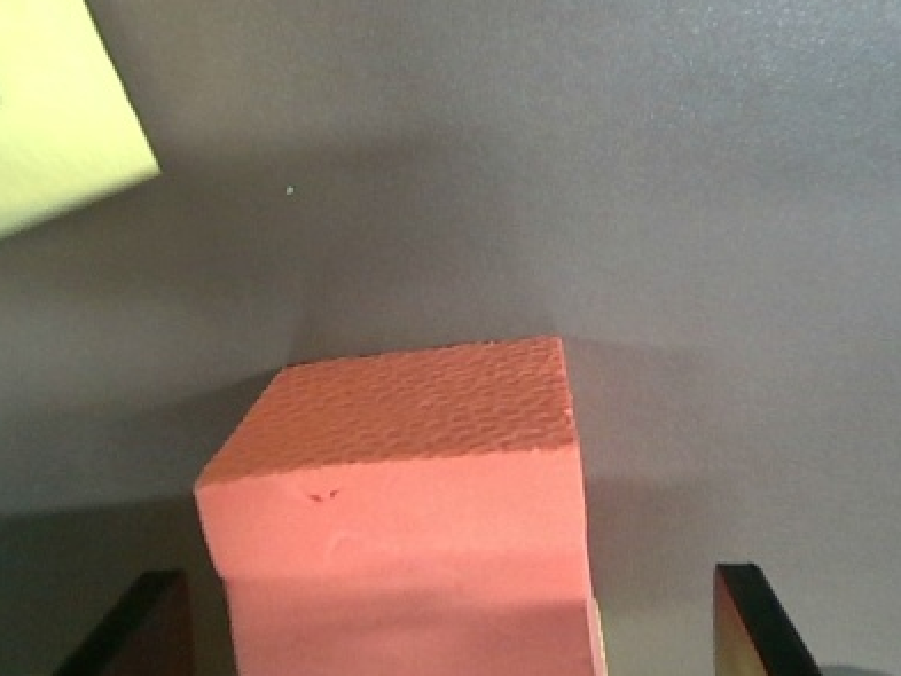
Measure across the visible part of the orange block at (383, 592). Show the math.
Physical size ≈ 5.4 cm
Opposite edges: (230, 612), (585, 568)
Apparent size = √((585 − 230)² + (612 − 568)²) = 358 px
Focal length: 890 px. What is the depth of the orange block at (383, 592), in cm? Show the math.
Depth = focal length × physical size ÷ apparent size = 890 × 5.4 ÷ 358 = 13.4 cm
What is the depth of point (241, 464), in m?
0.135
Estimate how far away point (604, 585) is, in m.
0.199
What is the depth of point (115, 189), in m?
0.184
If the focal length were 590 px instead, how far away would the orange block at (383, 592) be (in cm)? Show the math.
Depth = focal length × physical size ÷ apparent size = 590 × 5.4 ÷ 358 = 8.9 cm
